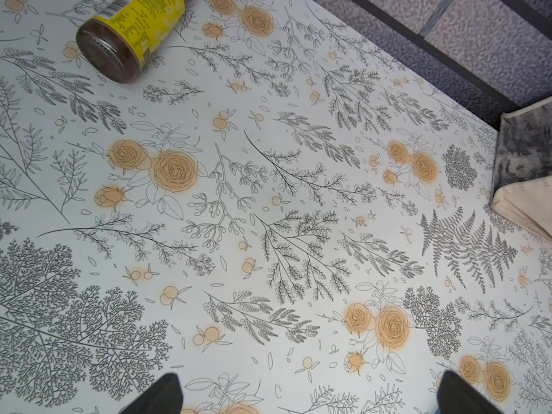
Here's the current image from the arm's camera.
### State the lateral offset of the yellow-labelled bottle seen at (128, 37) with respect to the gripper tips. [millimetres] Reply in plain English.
It comes to 146mm to the left.

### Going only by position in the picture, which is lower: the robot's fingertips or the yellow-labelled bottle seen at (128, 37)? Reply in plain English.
The robot's fingertips are lower in the picture.

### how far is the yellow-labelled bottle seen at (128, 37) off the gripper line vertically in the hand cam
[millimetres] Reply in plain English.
Estimate: 125mm up.

